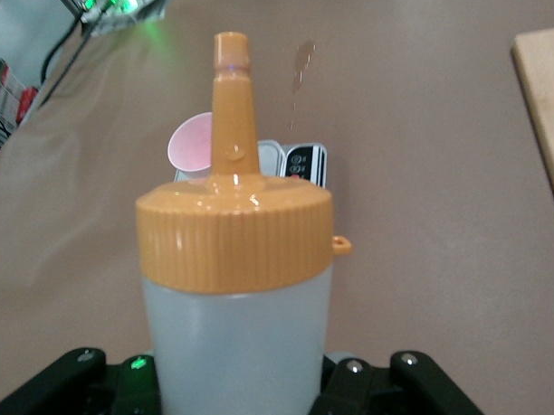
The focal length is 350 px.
Query: what's the gap in depth from the point at (413, 50) to the point at (274, 23)
Result: 12.8 cm.
Query: i need the depth for the point at (105, 123)
Result: 63.3 cm.
Query: which of the point at (429, 64) and the point at (256, 236) does the camera see from farther away
Result: The point at (429, 64).
Query: For this image, determine the depth of the point at (239, 215).
Result: 7.7 cm.
Query: More than 8 cm between the camera and the point at (100, 366)?
Result: Yep.
